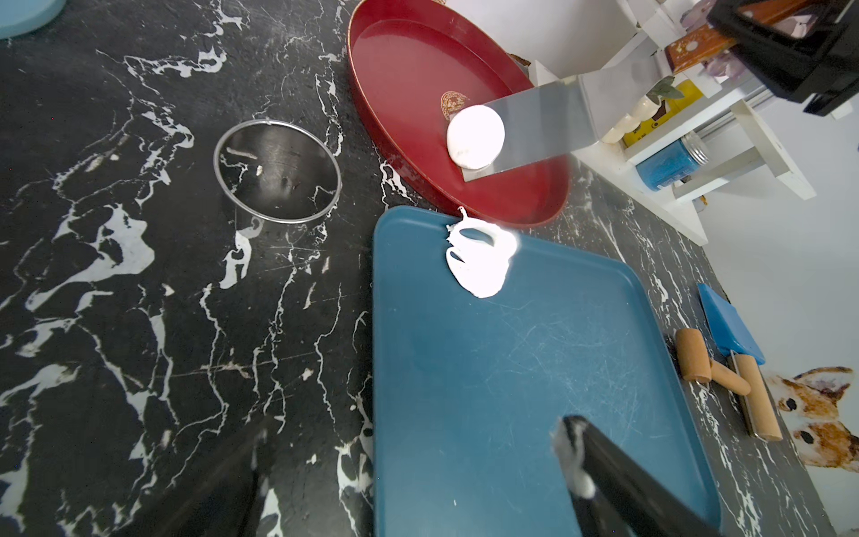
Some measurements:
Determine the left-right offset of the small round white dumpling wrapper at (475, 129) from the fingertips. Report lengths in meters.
right 0.058 m
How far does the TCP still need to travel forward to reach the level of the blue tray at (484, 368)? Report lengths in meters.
0.116 m
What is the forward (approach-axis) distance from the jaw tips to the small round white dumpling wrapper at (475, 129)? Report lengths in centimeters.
27.6 cm
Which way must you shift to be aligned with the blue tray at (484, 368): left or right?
right
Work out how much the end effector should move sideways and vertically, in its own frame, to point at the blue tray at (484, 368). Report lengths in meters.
right 0.051 m; down 0.091 m
